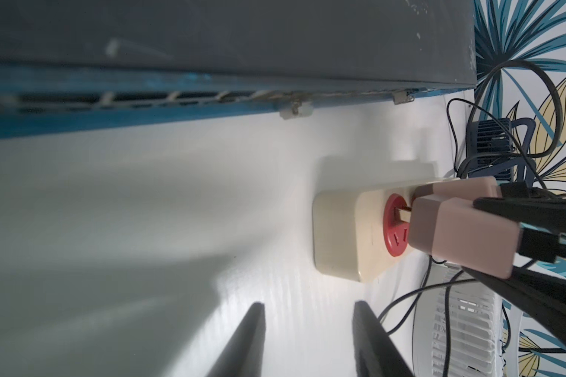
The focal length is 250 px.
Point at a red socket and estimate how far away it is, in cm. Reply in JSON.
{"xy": [393, 231], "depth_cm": 15.2}
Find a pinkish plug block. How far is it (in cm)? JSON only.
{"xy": [461, 235], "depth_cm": 11.9}
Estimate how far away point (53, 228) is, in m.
0.066
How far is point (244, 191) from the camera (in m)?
0.111
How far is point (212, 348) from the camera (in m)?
0.098
